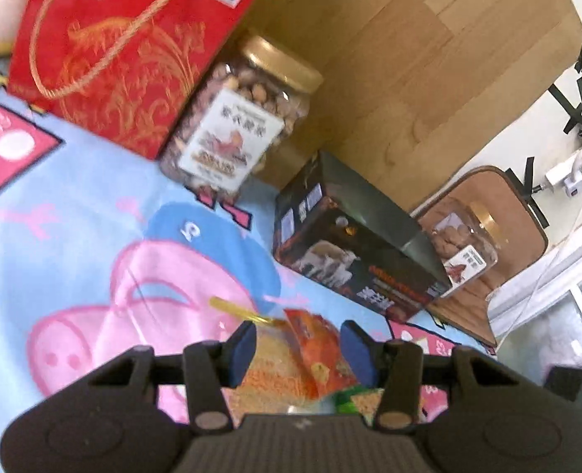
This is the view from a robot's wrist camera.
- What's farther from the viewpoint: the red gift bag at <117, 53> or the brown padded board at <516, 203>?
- the brown padded board
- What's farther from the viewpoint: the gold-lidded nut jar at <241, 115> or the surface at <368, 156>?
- the surface at <368, 156>
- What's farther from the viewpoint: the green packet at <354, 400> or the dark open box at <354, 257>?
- the dark open box
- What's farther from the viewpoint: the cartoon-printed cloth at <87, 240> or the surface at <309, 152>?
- the surface at <309, 152>
